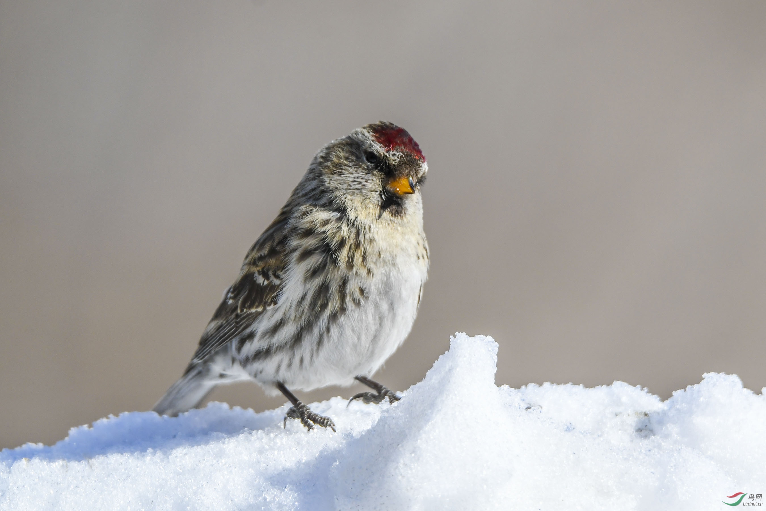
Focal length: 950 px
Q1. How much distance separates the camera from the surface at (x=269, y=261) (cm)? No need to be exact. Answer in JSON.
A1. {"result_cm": 30}

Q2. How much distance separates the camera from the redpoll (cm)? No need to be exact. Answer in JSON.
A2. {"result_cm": 28}

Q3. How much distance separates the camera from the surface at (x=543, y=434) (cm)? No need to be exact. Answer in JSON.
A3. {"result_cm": 20}

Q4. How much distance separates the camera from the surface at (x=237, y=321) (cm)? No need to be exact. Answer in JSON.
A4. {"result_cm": 30}

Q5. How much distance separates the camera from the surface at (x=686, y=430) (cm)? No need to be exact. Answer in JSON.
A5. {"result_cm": 22}

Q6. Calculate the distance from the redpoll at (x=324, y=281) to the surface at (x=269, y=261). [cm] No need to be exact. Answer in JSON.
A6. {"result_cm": 3}

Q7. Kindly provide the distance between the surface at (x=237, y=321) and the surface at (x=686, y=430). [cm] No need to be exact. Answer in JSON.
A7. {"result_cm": 14}

